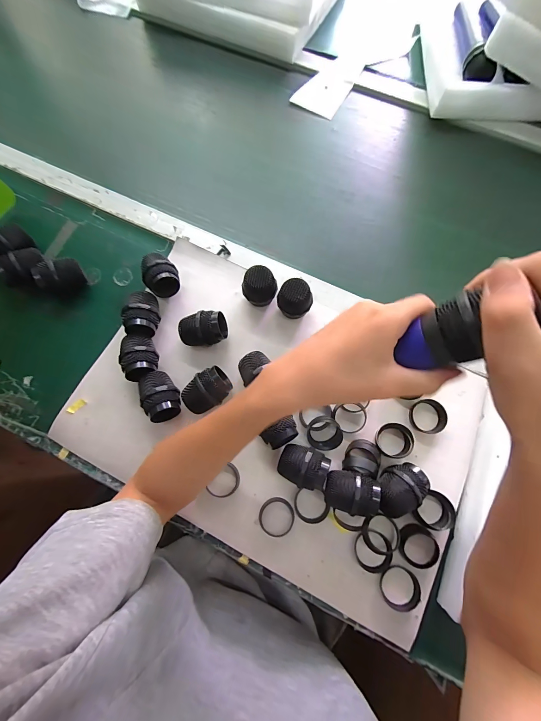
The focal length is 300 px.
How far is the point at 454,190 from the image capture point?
539 millimetres

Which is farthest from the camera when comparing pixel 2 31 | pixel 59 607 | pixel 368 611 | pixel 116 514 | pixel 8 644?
pixel 2 31

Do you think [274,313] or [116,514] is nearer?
[116,514]

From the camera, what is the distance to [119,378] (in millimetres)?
415

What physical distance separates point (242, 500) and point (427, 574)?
23.5 centimetres

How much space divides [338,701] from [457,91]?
86.1 cm

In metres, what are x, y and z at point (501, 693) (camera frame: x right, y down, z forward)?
(0.185, 0.267, 0.241)

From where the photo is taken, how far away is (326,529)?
373 mm

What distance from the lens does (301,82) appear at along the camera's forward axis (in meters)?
0.57

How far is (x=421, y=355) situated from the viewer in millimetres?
208

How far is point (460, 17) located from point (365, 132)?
29.1 cm

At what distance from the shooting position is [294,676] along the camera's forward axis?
34.7cm

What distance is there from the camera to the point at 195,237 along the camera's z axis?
0.48m

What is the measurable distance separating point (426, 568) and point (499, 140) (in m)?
0.70

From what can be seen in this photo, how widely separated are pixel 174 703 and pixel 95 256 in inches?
21.45

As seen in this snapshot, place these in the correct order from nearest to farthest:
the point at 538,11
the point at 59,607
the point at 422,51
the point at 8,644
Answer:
the point at 8,644
the point at 59,607
the point at 538,11
the point at 422,51

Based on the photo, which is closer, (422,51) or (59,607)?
(59,607)

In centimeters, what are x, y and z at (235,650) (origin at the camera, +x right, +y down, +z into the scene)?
(-4.3, 35.7, 36.9)

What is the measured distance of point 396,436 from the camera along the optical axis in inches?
15.83

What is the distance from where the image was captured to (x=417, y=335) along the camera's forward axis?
0.21 m

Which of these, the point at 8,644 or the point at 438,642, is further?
the point at 438,642

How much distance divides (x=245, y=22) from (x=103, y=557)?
850 mm

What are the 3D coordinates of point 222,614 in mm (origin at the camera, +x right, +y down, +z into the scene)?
(-66, 346, 408)
